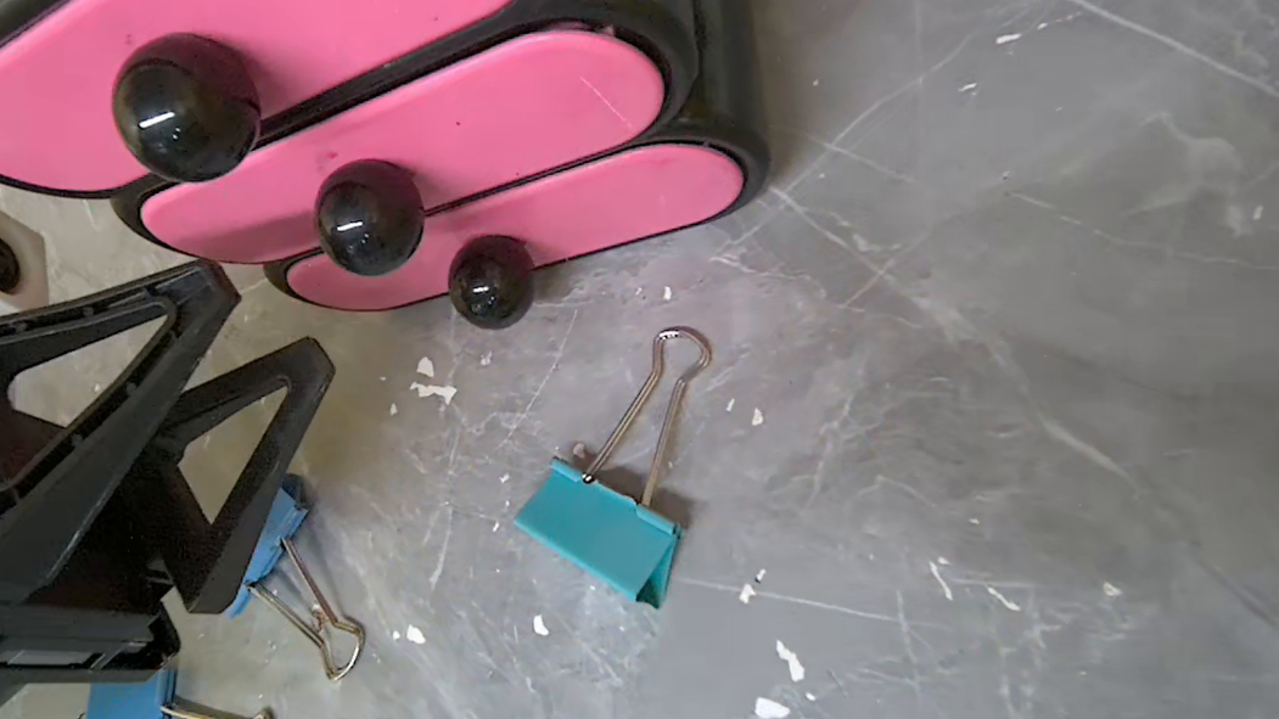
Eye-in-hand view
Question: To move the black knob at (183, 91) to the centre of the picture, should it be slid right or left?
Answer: right

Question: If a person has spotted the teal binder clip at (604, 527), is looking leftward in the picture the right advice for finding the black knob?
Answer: yes

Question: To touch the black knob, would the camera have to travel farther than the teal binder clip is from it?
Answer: no

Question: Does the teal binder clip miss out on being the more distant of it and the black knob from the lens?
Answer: no

